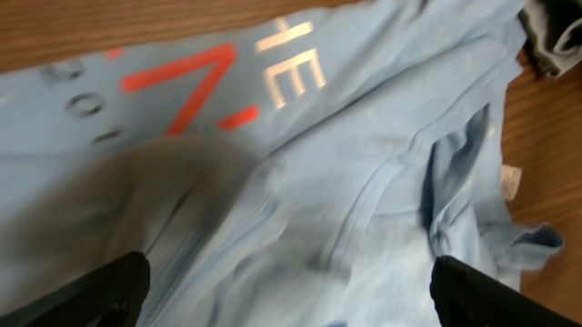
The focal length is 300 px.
[request] Report the depth value at the small white tag near <510, 172>.
[reply] 23.4 centimeters, roughly.
[request] Does the small white tag near <510, 172> appear on the right-hand side relative to the gripper?
[reply] yes
